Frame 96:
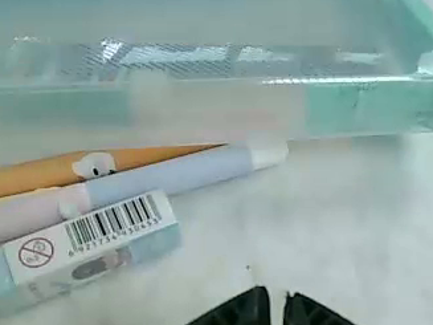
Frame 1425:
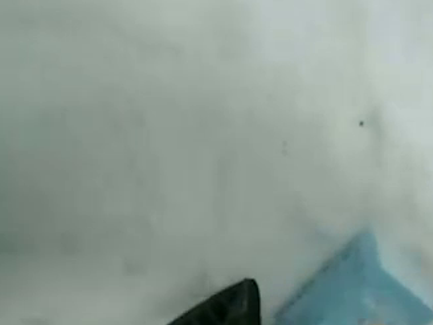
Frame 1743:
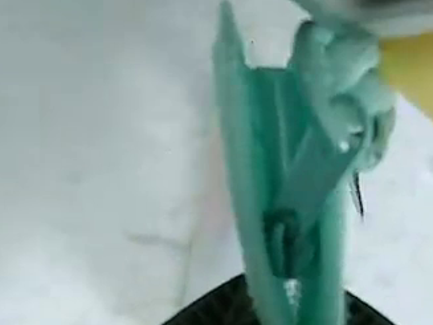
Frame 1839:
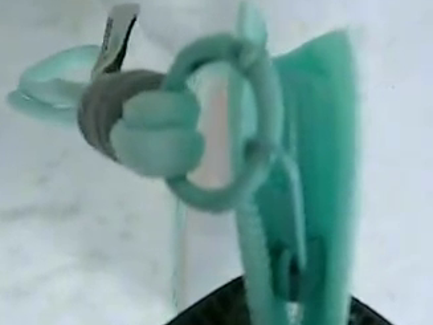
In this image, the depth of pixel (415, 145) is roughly 0.330 metres.
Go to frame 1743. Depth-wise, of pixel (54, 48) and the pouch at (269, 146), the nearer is the pouch at (269, 146).
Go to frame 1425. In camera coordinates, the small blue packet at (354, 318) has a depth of 0.121 metres.
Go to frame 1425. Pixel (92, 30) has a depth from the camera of 0.132 metres.
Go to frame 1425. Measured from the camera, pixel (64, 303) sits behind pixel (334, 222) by 0.020 metres.
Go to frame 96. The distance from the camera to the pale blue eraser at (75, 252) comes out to 0.199 metres.
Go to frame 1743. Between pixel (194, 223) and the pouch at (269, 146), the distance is 0.179 metres.
